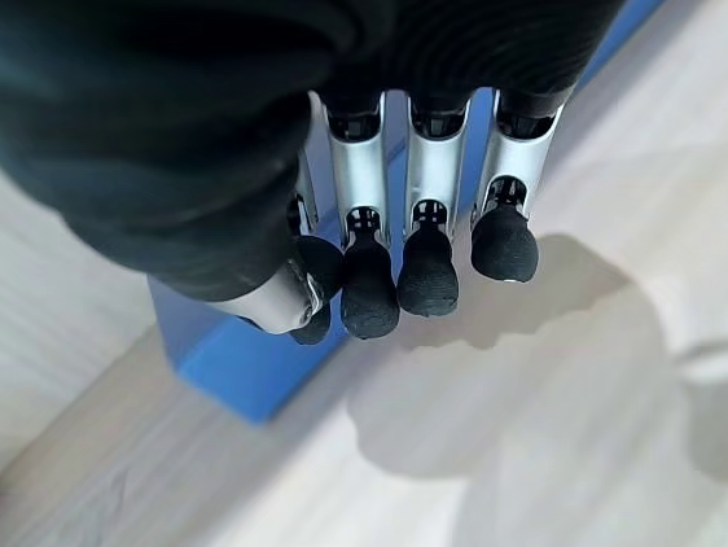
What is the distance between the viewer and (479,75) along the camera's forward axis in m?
0.080

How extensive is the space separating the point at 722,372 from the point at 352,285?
11.0 cm

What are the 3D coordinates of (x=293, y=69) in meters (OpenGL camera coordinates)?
(-0.009, 0.026, -0.055)

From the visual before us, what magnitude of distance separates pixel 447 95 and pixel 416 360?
0.111 meters

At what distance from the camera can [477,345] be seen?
161 millimetres

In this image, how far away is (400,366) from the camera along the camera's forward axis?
0.173 meters

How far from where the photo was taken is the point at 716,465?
0.106 metres

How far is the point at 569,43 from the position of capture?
0.075 meters

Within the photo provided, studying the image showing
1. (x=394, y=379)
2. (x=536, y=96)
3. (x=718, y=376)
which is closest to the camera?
(x=536, y=96)

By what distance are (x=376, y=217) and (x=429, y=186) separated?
0.019 metres

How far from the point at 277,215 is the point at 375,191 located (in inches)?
2.40

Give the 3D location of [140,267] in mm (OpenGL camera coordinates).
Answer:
(-34, 1, -61)

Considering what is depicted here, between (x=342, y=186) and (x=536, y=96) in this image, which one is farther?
(x=342, y=186)

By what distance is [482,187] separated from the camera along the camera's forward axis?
0.434 ft

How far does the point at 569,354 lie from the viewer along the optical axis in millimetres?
142

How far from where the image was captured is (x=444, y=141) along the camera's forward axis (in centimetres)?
11.9

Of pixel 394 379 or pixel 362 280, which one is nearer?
pixel 362 280

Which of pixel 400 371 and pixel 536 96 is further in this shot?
pixel 400 371

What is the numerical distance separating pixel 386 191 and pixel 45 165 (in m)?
0.094

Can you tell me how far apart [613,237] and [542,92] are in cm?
9.8

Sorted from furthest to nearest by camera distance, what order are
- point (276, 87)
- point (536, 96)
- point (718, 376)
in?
point (718, 376) → point (536, 96) → point (276, 87)

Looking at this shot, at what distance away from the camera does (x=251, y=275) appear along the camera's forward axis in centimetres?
7.2

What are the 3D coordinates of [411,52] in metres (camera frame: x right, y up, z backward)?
(0.008, 0.037, -0.073)
